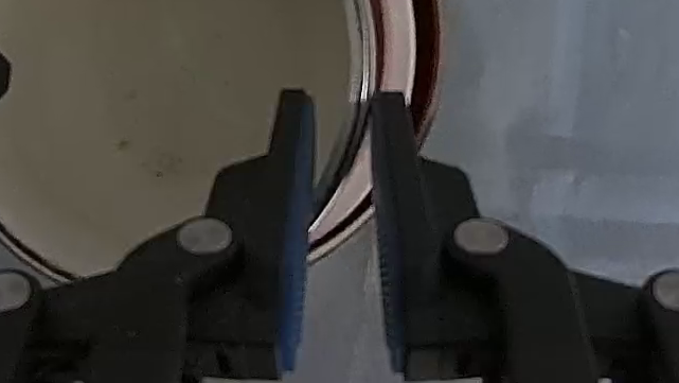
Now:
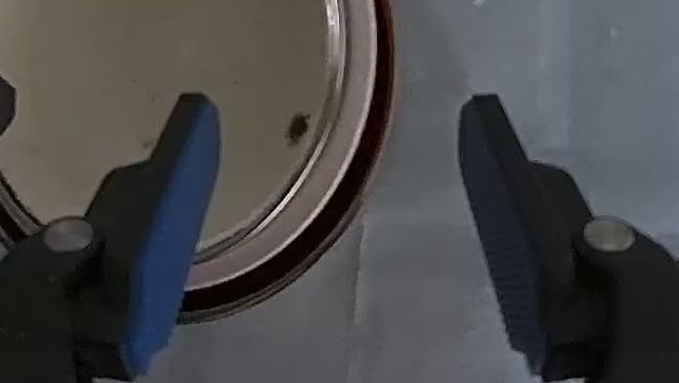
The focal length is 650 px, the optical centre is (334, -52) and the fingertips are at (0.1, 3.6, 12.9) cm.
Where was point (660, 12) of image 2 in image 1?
[667, 19]
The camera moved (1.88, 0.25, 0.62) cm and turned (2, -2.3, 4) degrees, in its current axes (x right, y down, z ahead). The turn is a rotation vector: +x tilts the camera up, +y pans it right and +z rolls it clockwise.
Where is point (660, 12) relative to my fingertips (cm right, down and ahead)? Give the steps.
Match in image 1: (667, 19)
Lens distortion: too large to triangulate
Estimated depth ≈ 18.6 cm
Right of the camera ≈ 10.3 cm
Down from the camera ≈ 2.0 cm
Offset = (right, down, depth) - fingertips = (10.3, 2.0, 18.6) - (0.1, 3.6, 12.9) = (10.2, -1.6, 5.7) cm
Would the fingertips close on that exact spot? no
